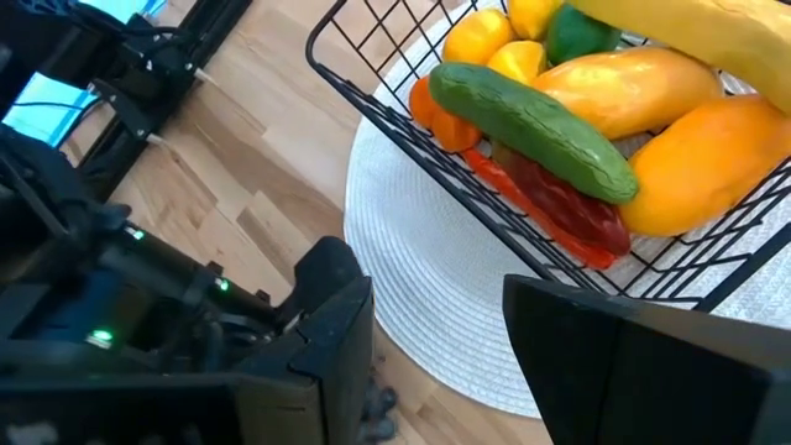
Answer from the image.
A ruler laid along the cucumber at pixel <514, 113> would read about 157mm.
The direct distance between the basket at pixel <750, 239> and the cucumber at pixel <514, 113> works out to 166mm.
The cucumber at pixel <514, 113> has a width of 38mm.
